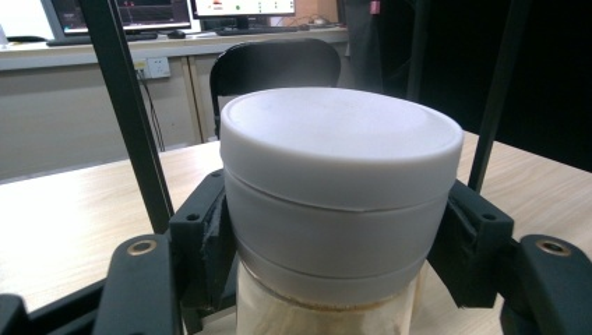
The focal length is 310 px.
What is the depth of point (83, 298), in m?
0.061
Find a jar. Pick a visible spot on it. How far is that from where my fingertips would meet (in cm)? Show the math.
Where the fingertips would meet: at (321, 189), depth ≈ 11.4 cm
Jar: at (339, 208), depth ≈ 5.6 cm
Forward = object depth - fingertip depth = 5.6 - 11.4 = -5.8 cm
Right of the fingertips ≈ -0.1 cm
Down from the fingertips ≈ 0.0 cm
Straight-line distance = √(forward² + right² + down²) = √((-5.8)² + (-0.1)² + 0.0²) = 5.8 cm
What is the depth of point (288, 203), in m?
0.058
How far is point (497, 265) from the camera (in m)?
0.070
